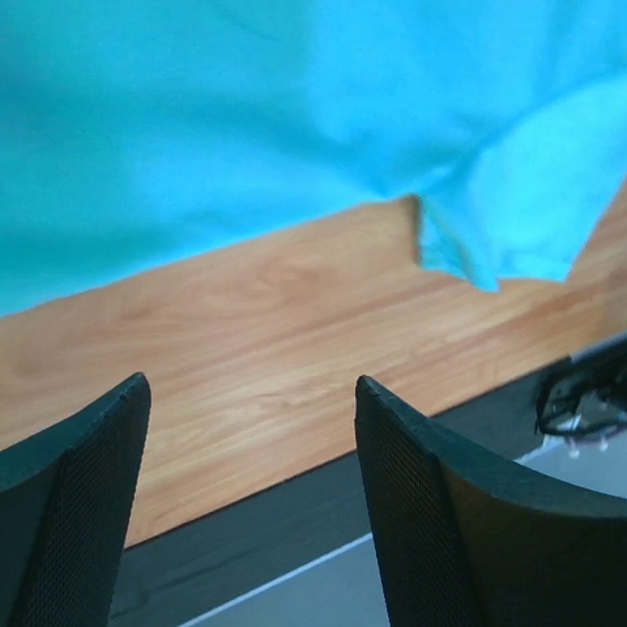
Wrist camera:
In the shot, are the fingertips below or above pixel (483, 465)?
above
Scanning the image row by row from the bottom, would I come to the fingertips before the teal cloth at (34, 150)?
yes
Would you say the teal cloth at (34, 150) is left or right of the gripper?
left
